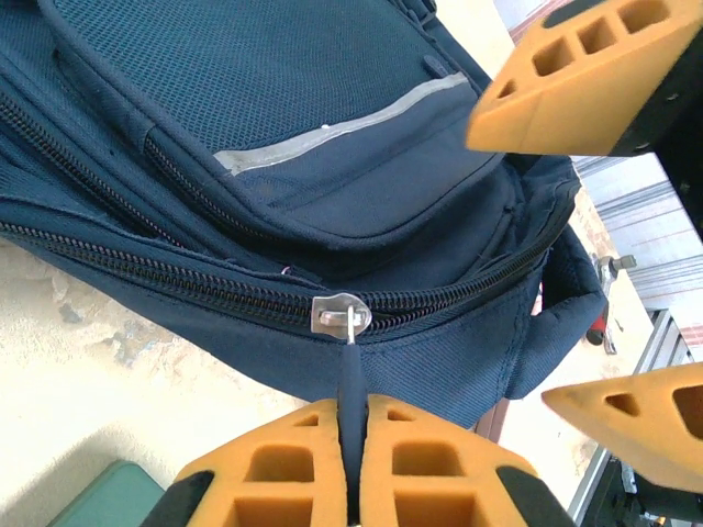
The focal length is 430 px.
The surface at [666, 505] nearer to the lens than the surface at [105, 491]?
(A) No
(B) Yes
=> (A) No
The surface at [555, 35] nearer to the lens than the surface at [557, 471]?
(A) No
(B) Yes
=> (B) Yes
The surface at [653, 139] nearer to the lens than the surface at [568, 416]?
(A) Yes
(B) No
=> (B) No
